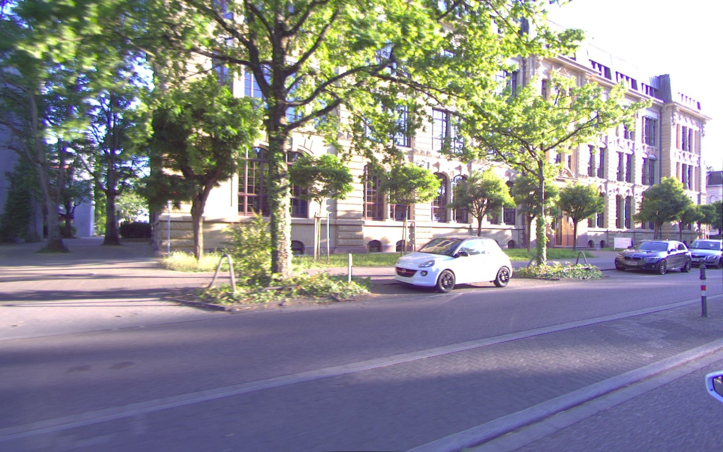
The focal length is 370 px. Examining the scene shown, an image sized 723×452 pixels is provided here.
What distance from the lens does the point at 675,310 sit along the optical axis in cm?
718

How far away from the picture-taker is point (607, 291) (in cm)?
983

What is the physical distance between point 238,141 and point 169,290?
5.86 meters

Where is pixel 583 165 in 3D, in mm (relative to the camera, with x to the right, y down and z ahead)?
(21149, -5838, 35727)

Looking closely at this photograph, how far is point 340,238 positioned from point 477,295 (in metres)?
13.0

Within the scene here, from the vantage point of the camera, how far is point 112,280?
10.1 m

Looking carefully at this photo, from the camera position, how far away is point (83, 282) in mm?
9562

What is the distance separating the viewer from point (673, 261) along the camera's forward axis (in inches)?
660

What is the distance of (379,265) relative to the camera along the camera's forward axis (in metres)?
15.1

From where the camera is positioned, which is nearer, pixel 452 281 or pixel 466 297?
pixel 466 297

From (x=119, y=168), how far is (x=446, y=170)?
27189mm

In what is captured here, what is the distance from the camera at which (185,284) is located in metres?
9.46

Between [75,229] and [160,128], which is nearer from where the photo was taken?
[160,128]

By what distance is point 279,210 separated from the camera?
8.74 m

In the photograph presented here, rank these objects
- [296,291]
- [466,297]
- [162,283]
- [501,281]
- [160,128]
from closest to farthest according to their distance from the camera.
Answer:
[296,291]
[466,297]
[162,283]
[501,281]
[160,128]

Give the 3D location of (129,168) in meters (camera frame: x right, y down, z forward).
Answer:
(-20.40, -4.98, 32.24)

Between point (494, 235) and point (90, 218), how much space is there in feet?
232

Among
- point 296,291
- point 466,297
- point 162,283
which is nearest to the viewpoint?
point 296,291

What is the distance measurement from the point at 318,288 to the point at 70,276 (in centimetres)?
759

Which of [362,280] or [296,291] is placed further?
[362,280]

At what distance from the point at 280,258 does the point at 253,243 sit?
0.78m

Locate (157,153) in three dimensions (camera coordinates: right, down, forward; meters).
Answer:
(-7.23, -2.54, 12.99)

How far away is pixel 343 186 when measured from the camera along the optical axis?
50.9 feet
